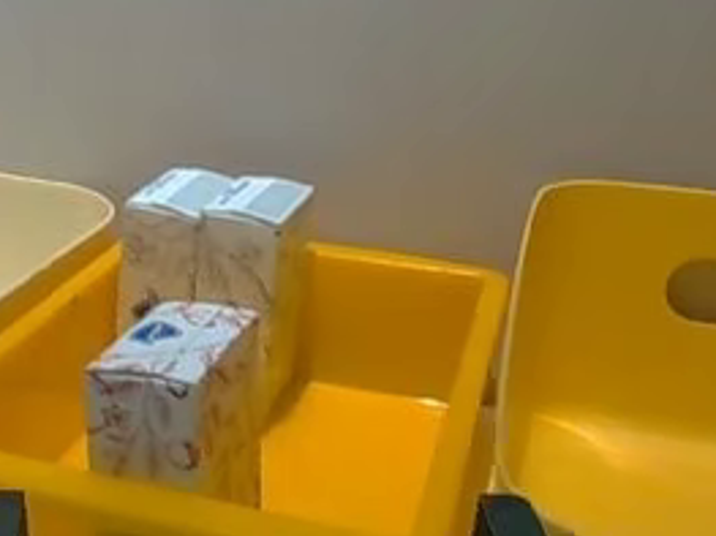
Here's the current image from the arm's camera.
(1) depth of the spot at pixel [461, 55]
I need it in cm.
Solution: 49.0
(2) Which one is more in the foreground, the spot at pixel [205, 461] or the spot at pixel [104, 273]?
Solution: spot at pixel [205, 461]
(3) What depth would a depth sensor at the camera report for the spot at pixel [216, 191], in cm?
Solution: 47.1
(4) what's the real distance the spot at pixel [524, 425] to the spot at pixel [186, 259]
I need it in cm.
Solution: 17.0
(5) does the spot at pixel [524, 425] sit further than 100 centimetres away from the lens
(yes/no)
Solution: no
(6) What distance separates the spot at pixel [652, 232] from the camera, in cm?
Solution: 48.8
